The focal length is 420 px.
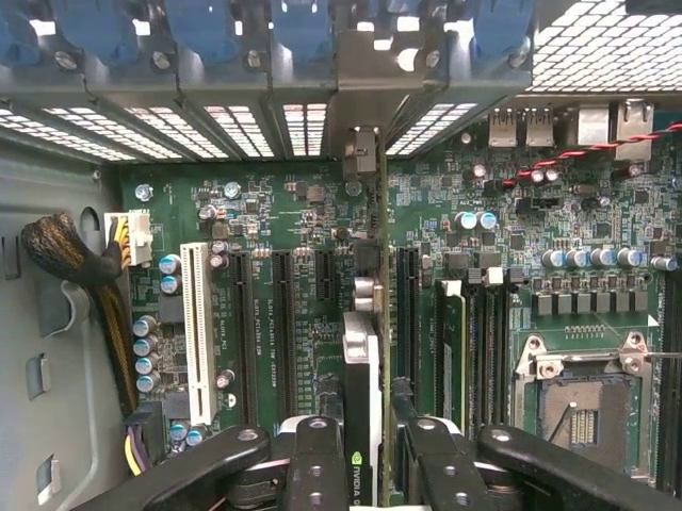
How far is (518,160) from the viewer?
0.209 m

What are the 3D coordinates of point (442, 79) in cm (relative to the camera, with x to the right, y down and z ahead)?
(2.4, -4.3, 9.8)

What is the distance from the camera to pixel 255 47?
3.63 inches

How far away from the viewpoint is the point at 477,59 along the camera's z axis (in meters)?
0.096

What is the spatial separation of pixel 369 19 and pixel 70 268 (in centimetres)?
11.9

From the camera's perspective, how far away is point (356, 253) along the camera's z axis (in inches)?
6.37

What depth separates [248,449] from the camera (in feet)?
0.292

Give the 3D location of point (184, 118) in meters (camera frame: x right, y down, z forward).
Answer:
(-0.044, -0.041, 0.119)

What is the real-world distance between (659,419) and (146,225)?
28.7 centimetres

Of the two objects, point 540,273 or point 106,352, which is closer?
point 106,352

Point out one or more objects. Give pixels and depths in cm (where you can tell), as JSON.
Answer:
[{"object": "CPU socket", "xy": [582, 410], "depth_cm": 22.2}, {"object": "green motherboard", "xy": [297, 212], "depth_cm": 20.6}, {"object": "gpu", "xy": [363, 367]}]

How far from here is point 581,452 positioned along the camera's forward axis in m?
0.224

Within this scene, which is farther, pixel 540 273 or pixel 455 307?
pixel 540 273

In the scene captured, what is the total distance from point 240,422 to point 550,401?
16.2 cm

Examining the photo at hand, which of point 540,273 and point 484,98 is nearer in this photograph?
point 484,98

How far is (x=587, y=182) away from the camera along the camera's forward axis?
21.3 centimetres

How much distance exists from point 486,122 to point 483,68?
0.108m

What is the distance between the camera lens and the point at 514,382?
0.719 ft
